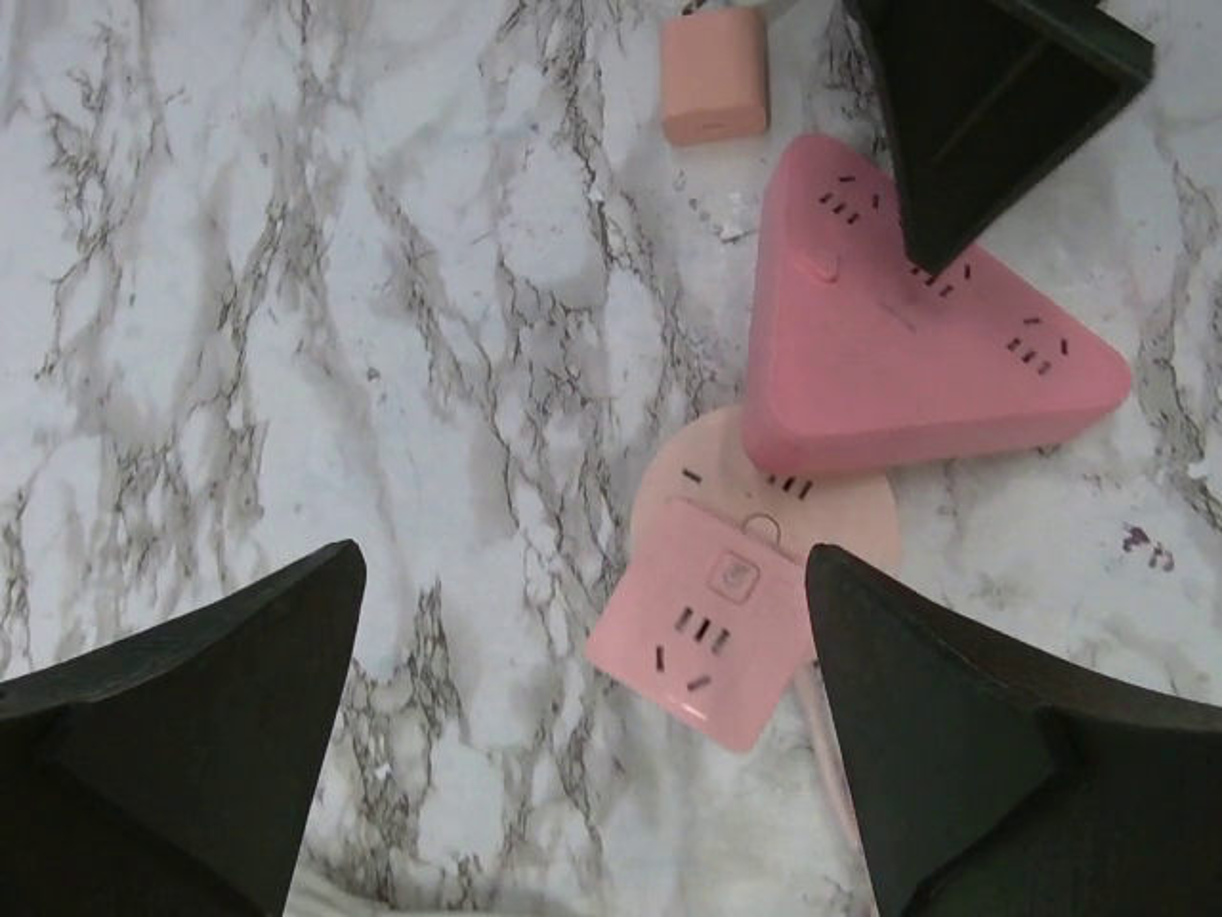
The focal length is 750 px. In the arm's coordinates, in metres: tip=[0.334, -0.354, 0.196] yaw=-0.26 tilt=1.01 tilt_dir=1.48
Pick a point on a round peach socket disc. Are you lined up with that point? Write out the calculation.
Round peach socket disc: at (860, 518)
Where the gripper would land, going straight down: (667, 558)
Error right in the image ~ 0.059 m
Error up in the image ~ 0.014 m
Image right, in the arm's axes = (cos(yaw), sin(yaw)) = (cos(-0.26), sin(-0.26)) = (0.966, -0.257)
Image up, in the arm's axes = (-sin(yaw), cos(yaw)) = (0.257, 0.966)
Move = error right * image right + error up * image up = 0.059 * (0.966, -0.257) + 0.014 * (0.257, 0.966) = (0.061, -0.002) m
New position = tip + move = (0.334, -0.354) + (0.061, -0.002) = (0.395, -0.356) m
Length of the move = sqrt(0.061**2 + (-0.002)**2) = 0.061 m
Lined up (within 0.02 m)? 0.061 >= 0.02, so no
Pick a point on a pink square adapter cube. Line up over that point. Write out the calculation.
Pink square adapter cube: at (716, 619)
Where the gripper would land, going straight down: (667, 558)
Error right in the image ~ 0.014 m
Error up in the image ~ -0.019 m
Image right, in the arm's axes = (cos(yaw), sin(yaw)) = (cos(-0.26), sin(-0.26)) = (0.966, -0.257)
Image up, in the arm's axes = (-sin(yaw), cos(yaw)) = (0.257, 0.966)
Move = error right * image right + error up * image up = 0.014 * (0.966, -0.257) + (-0.019) * (0.257, 0.966) = (0.009, -0.022) m
New position = tip + move = (0.334, -0.354) + (0.009, -0.022) = (0.343, -0.376) m
Length of the move = sqrt(0.009**2 + (-0.022)**2) = 0.024 m
Lined up already (within 0.02 m)? 0.024 >= 0.02, so no
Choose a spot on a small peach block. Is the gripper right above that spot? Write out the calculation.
Small peach block: at (711, 79)
Where the gripper would land, going straight down: (667, 558)
Error right in the image ~ 0.010 m
Error up in the image ~ 0.189 m
Image right, in the arm's axes = (cos(yaw), sin(yaw)) = (cos(-0.26), sin(-0.26)) = (0.966, -0.257)
Image up, in the arm's axes = (-sin(yaw), cos(yaw)) = (0.257, 0.966)
Move = error right * image right + error up * image up = 0.010 * (0.966, -0.257) + 0.189 * (0.257, 0.966) = (0.058, 0.180) m
New position = tip + move = (0.334, -0.354) + (0.058, 0.180) = (0.392, -0.174) m
Length of the move = sqrt(0.058**2 + 0.180**2) = 0.189 m
Lined up (within 0.02 m)? 0.189 >= 0.02, so no
